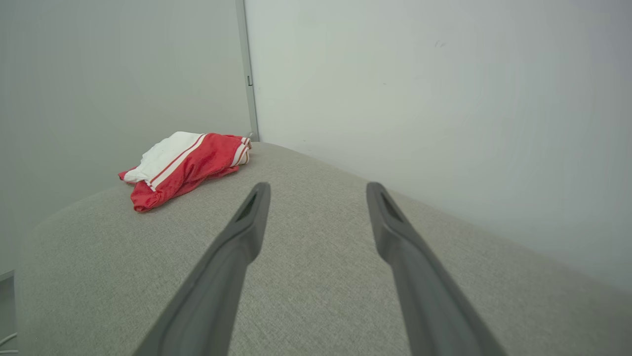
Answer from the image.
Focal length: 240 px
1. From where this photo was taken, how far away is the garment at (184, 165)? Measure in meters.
0.413 m
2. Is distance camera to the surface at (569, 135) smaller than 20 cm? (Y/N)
N
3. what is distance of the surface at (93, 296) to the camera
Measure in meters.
0.261 m
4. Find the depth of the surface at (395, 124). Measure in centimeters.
59.7 cm
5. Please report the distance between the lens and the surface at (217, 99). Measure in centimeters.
86.9 cm
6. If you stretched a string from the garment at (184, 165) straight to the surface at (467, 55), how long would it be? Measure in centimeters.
56.2 cm
